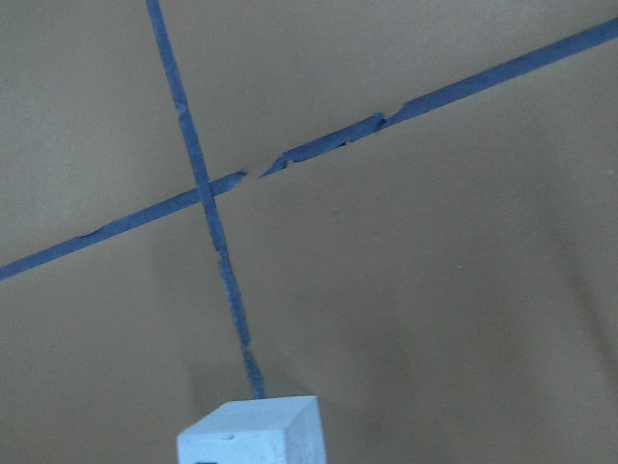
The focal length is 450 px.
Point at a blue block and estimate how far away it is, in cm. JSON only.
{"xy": [277, 430], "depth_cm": 21.1}
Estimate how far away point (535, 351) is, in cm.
23.4
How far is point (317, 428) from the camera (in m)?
0.260
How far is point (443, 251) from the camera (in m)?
0.251
